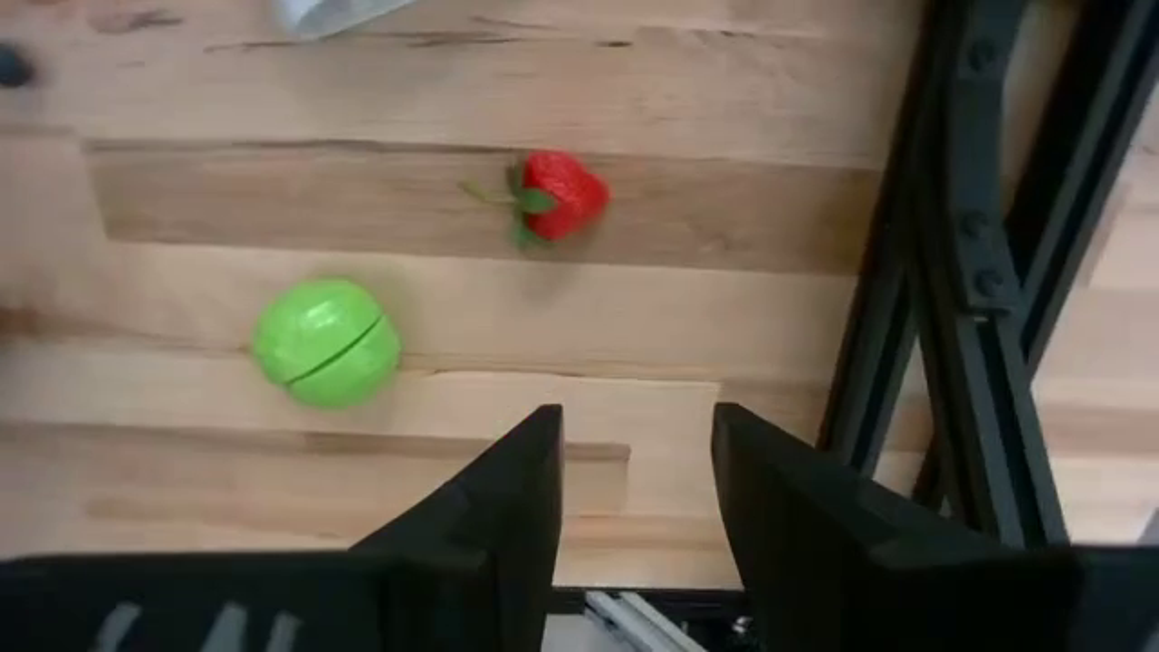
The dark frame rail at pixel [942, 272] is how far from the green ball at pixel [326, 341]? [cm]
Roughly 21.2 cm in a straight line.
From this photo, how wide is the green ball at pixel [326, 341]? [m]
0.046 m wide.
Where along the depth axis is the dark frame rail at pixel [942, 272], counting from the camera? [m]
Its depth is about 0.188 m.
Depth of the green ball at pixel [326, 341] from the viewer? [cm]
The depth is 21.2 cm.
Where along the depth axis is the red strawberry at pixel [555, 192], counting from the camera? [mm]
The camera is 199 mm from the red strawberry at pixel [555, 192].
